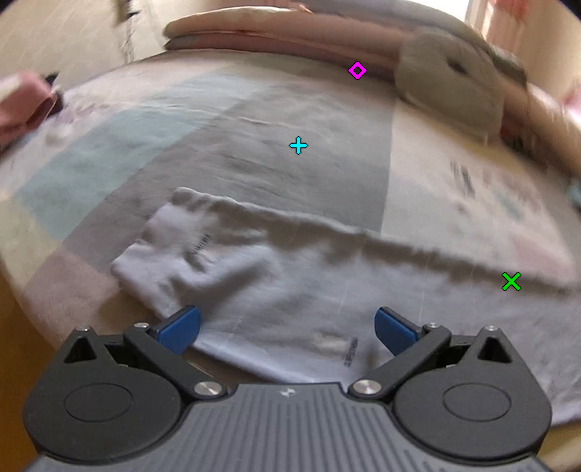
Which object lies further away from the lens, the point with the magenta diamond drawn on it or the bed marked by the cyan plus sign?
the point with the magenta diamond drawn on it
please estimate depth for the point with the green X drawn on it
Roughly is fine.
approximately 188 mm
